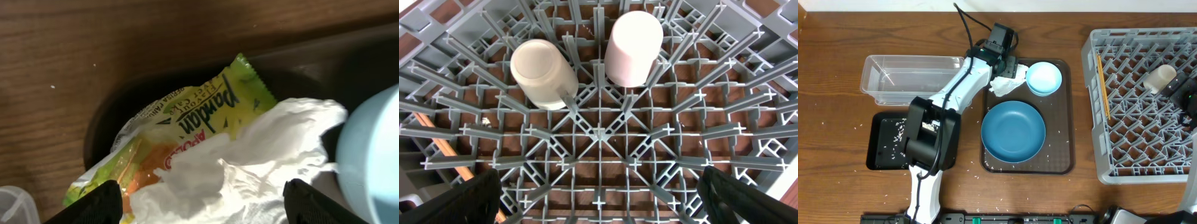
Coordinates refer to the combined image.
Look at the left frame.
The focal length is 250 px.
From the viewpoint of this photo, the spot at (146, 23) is 6.8 inches away.
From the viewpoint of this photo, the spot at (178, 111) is 5.7 inches away.
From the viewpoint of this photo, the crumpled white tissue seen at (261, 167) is 5.1 inches away.
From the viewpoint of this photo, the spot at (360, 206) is 5.1 inches away.
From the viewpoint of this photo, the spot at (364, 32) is 6.9 inches away.
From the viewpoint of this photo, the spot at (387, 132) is 6.6 inches away.
